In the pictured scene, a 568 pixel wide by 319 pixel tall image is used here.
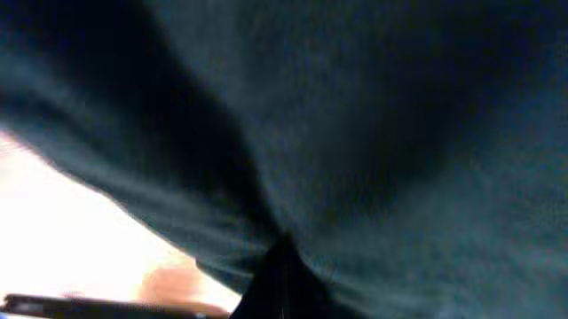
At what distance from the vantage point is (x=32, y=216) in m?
0.176

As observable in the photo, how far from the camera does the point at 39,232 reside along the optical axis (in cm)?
19.4

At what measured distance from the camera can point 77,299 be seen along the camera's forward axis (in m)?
0.315

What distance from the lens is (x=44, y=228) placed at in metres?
0.186

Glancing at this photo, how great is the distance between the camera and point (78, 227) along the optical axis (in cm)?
17.6

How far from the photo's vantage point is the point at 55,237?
0.197 m

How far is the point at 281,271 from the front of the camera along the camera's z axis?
0.075m

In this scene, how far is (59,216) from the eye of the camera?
16.9 cm
